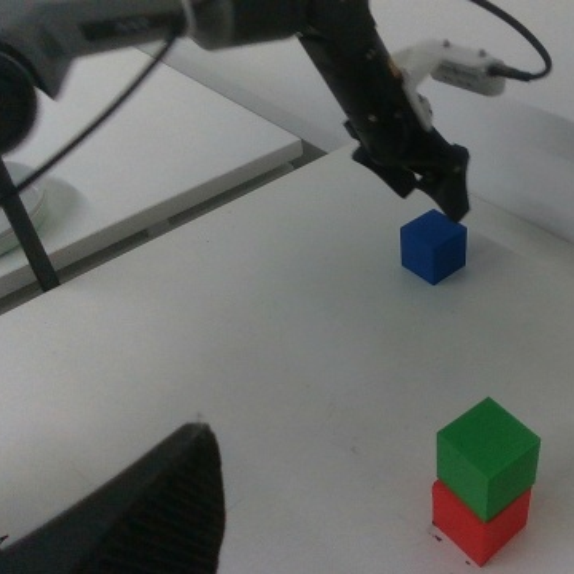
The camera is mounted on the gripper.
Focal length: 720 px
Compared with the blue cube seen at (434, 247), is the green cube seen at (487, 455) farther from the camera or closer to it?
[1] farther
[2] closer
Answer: [2] closer
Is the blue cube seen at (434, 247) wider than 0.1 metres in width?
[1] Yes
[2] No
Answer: [2] No
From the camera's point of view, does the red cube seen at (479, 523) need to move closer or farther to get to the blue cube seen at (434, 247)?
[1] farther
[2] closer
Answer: [1] farther
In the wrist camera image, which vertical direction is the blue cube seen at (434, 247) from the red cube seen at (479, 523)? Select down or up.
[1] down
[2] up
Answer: [2] up
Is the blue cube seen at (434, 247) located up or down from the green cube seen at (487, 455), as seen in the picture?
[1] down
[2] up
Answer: [2] up
